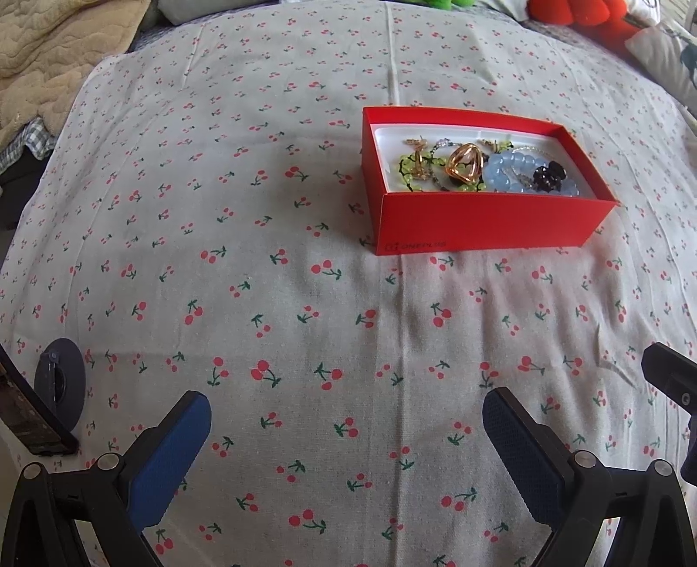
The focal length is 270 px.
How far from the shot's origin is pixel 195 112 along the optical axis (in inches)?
12.04

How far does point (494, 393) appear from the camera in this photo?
0.100 m

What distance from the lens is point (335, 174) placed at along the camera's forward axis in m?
0.242

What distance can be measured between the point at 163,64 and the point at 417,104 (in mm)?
436

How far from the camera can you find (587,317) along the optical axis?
0.185 metres

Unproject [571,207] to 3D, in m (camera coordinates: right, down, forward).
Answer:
(0.151, -0.058, 0.174)

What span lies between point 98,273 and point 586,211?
15.41 inches

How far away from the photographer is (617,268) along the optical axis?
0.198 metres

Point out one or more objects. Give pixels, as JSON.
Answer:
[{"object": "green bead strand", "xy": [407, 168]}, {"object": "blue bead bracelet", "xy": [507, 172]}]

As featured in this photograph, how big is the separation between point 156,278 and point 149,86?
41.1 centimetres

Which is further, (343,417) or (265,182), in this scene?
(265,182)

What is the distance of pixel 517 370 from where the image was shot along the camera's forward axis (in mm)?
170

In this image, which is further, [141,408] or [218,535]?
[141,408]

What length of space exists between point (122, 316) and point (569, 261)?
0.347 metres

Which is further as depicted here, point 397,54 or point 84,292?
point 397,54

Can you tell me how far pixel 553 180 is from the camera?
0.620ft

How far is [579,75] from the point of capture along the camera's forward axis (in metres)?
0.332

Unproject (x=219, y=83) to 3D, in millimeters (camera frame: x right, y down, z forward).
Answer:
(-170, -275, 329)
